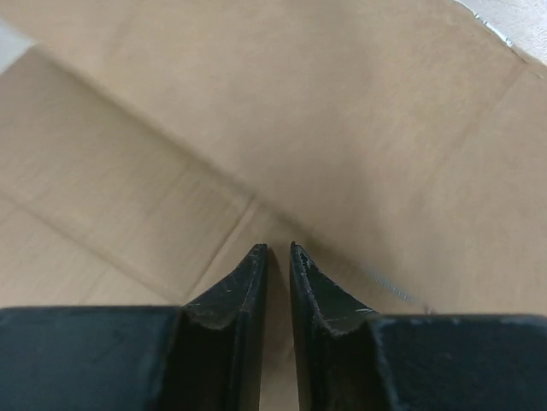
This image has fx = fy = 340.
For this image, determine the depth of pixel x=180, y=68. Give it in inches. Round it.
about 6 inches
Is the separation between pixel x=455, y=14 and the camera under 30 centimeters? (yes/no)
yes
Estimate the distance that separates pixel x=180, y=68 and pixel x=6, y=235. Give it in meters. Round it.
about 0.10 meters
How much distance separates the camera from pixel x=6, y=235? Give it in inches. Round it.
about 6 inches
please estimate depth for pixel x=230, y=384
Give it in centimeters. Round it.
about 6 centimeters
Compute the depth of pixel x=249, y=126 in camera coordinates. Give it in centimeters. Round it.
about 15 centimeters
